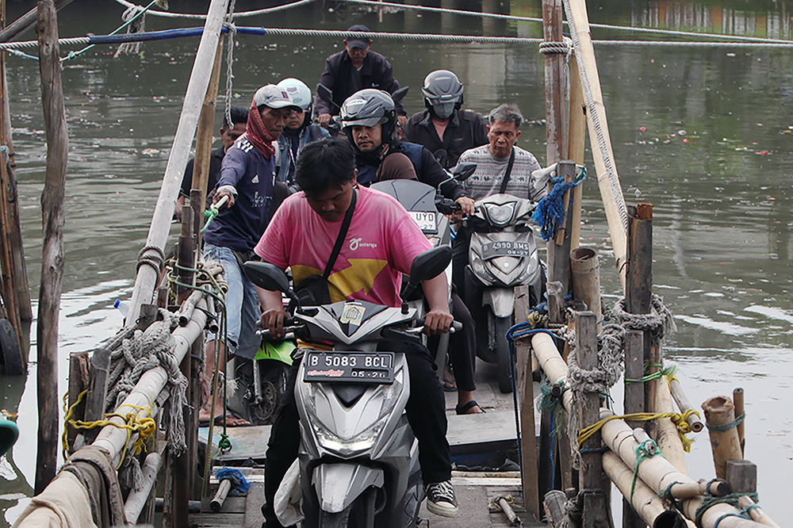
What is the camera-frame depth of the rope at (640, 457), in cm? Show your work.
Edges: (659, 449), (628, 500)
Real span across the view ~ 17.0 cm
Apparent span = sqrt((659 - 628)**2 + (500 - 449)**2) = 60 px
Focal length ~ 1930 px
Depth = focal length * real span / apparent span = 1930 * 17.0 / 60 = 546.8 cm
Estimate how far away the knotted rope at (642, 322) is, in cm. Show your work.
Edges: (615, 303), (676, 329)
Real span across the view ~ 22.2 cm
Apparent span = sqrt((676 - 615)**2 + (329 - 303)**2) = 66 px
Depth = focal length * real span / apparent span = 1930 * 22.2 / 66 = 649.2 cm
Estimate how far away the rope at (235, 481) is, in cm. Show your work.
Edges: (218, 468), (246, 492)
Real span across the view ~ 17.2 cm
Apparent span = sqrt((246 - 218)**2 + (492 - 468)**2) = 37 px
Depth = focal length * real span / apparent span = 1930 * 17.2 / 37 = 897.2 cm
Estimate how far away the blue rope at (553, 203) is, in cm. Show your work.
Edges: (584, 166), (546, 241)
Real span across the view ~ 44.6 cm
Apparent span = sqrt((584 - 546)**2 + (241 - 166)**2) = 84 px
Depth = focal length * real span / apparent span = 1930 * 44.6 / 84 = 1024.7 cm
